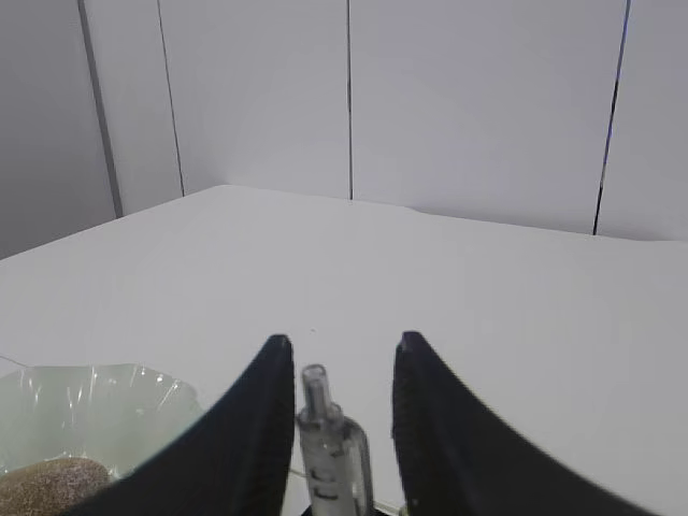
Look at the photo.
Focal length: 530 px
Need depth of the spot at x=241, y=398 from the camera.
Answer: approx. 3.5 inches
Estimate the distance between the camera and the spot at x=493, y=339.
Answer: approx. 20.0 inches
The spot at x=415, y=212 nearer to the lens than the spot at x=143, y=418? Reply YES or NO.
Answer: NO
